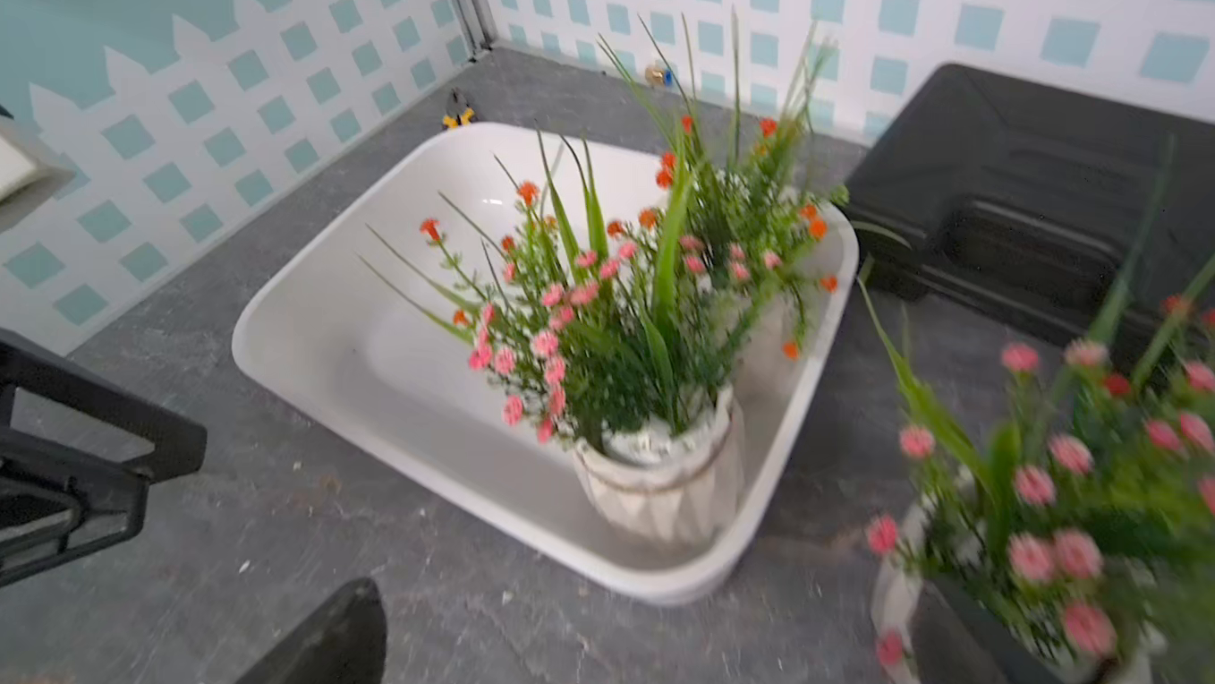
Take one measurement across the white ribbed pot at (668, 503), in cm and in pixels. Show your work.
Actual size ≈ 7.5 cm
Edge pixels: (597, 508), (742, 455)
Size in pixels = √((742 - 597)² + (508 - 455)²) = 154 px
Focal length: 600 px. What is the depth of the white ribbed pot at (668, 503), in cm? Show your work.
Distance from the camera = focal length × actual size / size in pixels = 600 × 7.5 / 154 = 29.2 cm
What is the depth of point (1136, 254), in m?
0.319
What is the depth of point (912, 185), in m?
0.387
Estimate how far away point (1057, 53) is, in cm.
43.7
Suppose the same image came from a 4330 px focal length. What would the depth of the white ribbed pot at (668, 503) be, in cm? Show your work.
Distance from the camera = focal length × actual size / size in pixels = 4330 × 7.5 / 154 = 210.9 cm
